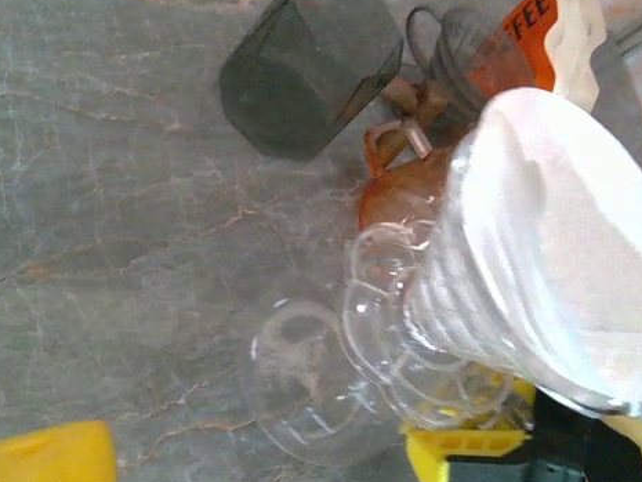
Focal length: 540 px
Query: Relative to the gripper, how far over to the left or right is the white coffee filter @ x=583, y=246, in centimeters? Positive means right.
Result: +7.5
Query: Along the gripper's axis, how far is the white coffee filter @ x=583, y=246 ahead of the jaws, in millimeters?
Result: 89
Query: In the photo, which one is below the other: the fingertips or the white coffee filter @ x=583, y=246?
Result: the fingertips
